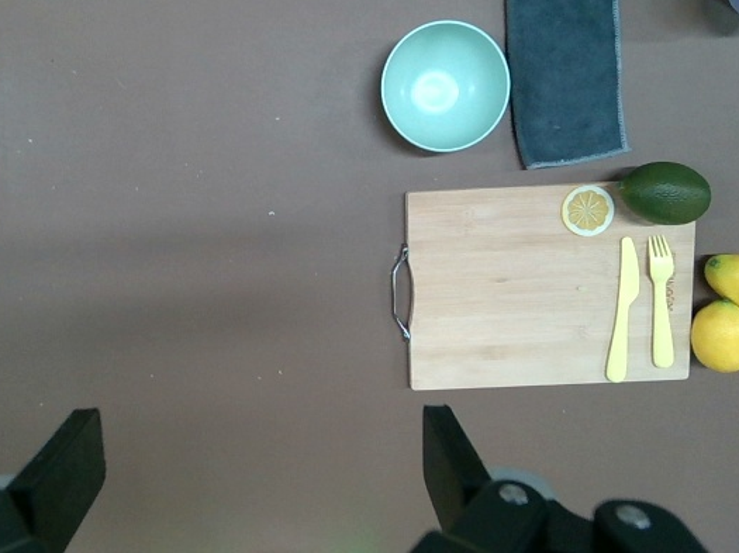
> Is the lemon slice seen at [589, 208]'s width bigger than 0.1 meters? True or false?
false
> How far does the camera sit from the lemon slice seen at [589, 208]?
about 0.615 meters
